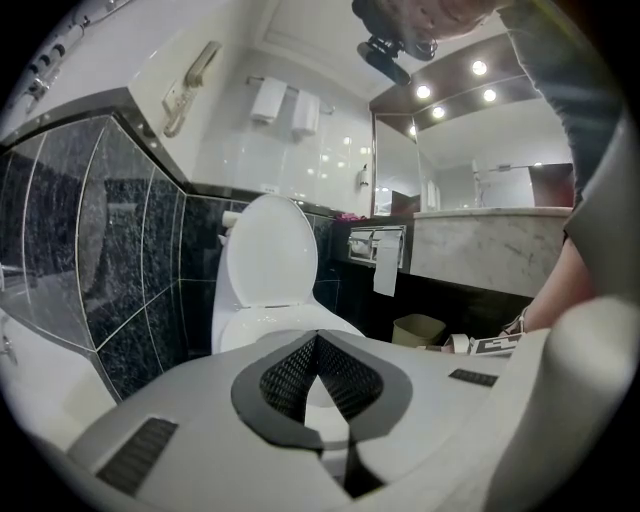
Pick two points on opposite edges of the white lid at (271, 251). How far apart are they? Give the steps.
Physical span ≈ 34.7 cm
Edges: (228, 251), (316, 251)
Span in pixels = 316 − 228 = 88 px
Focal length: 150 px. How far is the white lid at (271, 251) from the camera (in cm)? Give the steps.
Depth = focal length × physical span / span in pixels = 150 × 34.7 / 88 = 59.1 cm
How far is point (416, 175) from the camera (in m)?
1.029
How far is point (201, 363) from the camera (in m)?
0.054
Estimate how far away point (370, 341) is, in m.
0.086
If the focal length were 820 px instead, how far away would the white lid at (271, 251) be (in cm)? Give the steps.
Depth = focal length × physical span / span in pixels = 820 × 34.7 / 88 = 323.3 cm
